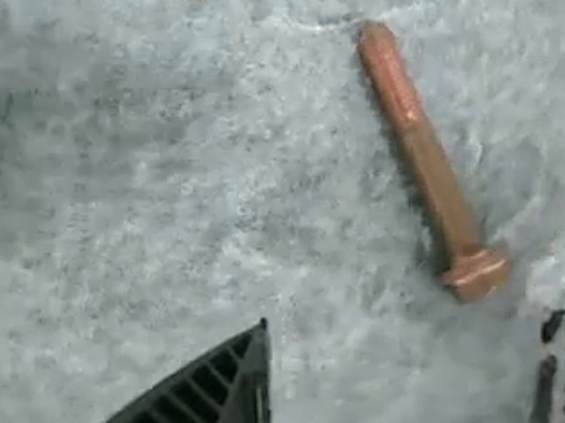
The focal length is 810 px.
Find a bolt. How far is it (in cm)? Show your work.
Pixel: (427, 160)
Edge pixels: (357, 37), (486, 293)
Size in pixels = sqrt((486 - 357)**2 + (293 - 37)**2) = 287 px
Physical size ~ 7.3 cm
Depth = focal length * physical size / size in pixels = 810 * 7.3 / 287 = 20.6 cm
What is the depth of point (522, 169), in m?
0.216
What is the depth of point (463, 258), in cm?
19.8
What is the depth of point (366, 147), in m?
0.209
